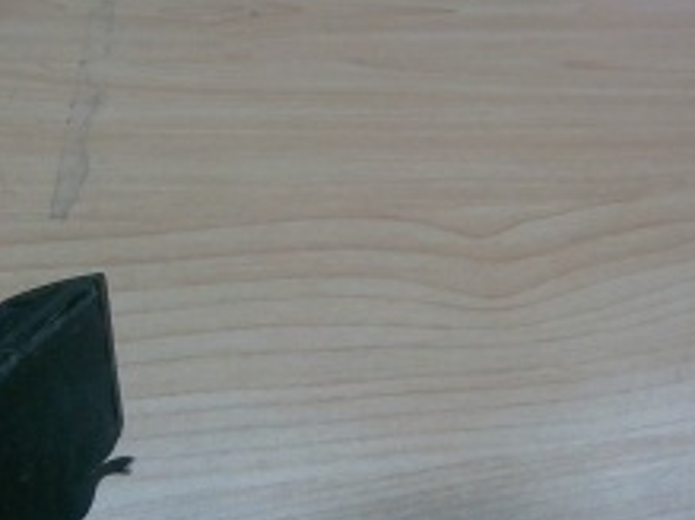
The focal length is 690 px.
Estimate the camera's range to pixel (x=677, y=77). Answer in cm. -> 29.2 centimeters
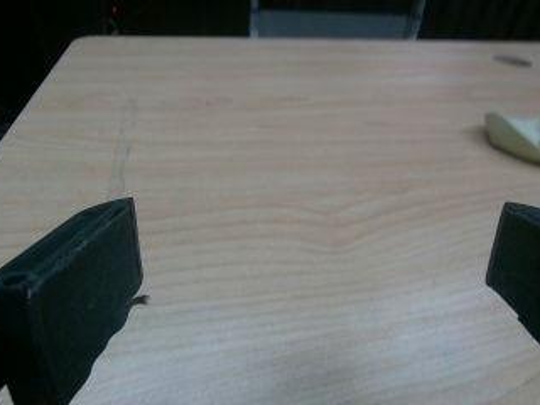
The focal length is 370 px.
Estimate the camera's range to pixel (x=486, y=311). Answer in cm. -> 16.2 centimeters
